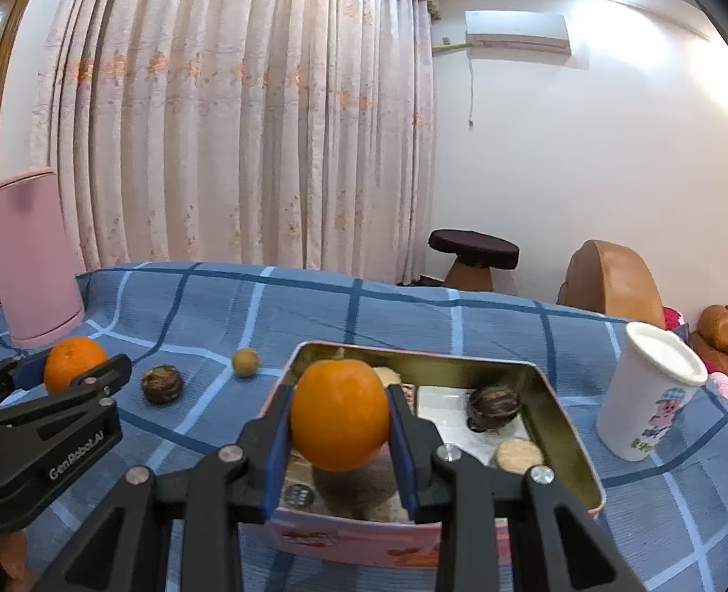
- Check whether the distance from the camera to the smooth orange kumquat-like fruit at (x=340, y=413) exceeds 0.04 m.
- yes
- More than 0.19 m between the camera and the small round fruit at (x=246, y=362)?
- yes
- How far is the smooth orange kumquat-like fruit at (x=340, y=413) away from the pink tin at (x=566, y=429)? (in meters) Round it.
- 0.17 m
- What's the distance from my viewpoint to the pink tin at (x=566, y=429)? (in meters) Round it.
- 0.17 m
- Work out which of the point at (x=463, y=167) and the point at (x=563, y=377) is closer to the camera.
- the point at (x=563, y=377)
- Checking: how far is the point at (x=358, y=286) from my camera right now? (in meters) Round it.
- 0.34 m
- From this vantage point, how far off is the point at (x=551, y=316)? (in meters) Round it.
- 0.31 m
